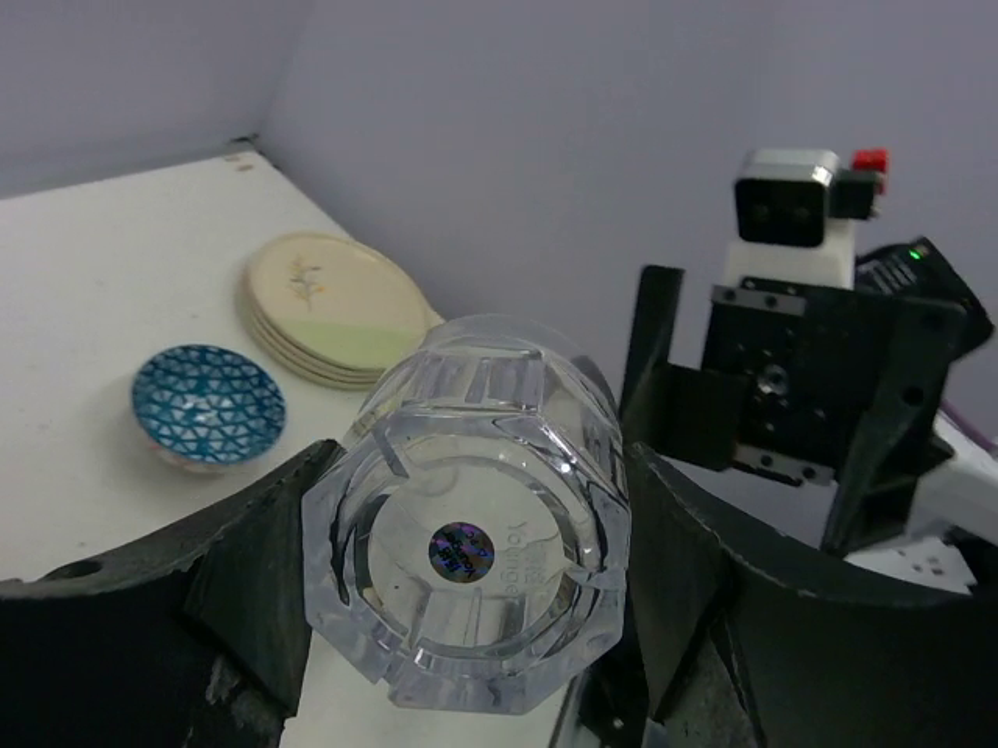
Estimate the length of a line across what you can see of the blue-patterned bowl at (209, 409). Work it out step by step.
Actual span ≈ 10.7 cm
Edges: (187, 344), (229, 465)
Span in the image = √((229 - 187)² + (465 - 344)²) = 128 px
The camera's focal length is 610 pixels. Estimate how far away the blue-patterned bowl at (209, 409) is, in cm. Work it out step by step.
Distance = focal length × actual span / span in the image = 610 × 10.7 / 128 = 51.0 cm
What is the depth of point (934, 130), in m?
0.579
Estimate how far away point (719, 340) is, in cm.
30.8
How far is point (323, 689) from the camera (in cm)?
45.6
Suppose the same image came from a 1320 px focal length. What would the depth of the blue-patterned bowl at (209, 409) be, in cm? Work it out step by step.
Distance = focal length × actual span / span in the image = 1320 × 10.7 / 128 = 110.3 cm
